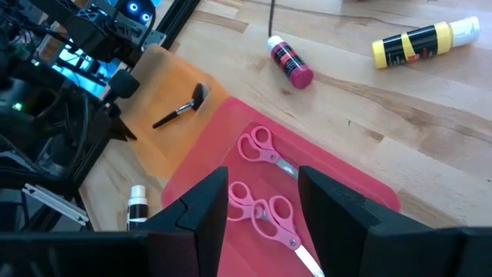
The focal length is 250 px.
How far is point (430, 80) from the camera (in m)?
0.286
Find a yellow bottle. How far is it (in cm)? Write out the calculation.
Position in the image: (427, 41)
Opposite edges: (422, 28), (430, 56)
Apparent span = √((430 − 422)² + (56 − 28)²) = 29 px
Real span ≈ 3.3 cm
Distance from the camera = focal length × real span / apparent span = 250 × 3.3 / 29 = 28.4 cm
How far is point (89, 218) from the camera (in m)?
0.562
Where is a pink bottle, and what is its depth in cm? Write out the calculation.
Position in the image: (297, 71)
Opposite edges: (281, 68), (296, 55)
Apparent span = √((296 − 281)² + (68 − 55)²) = 20 px
Real span ≈ 2.8 cm
Distance from the camera = focal length × real span / apparent span = 250 × 2.8 / 20 = 35.0 cm
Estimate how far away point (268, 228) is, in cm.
32.5
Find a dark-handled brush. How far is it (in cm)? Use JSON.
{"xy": [201, 92], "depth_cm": 48.1}
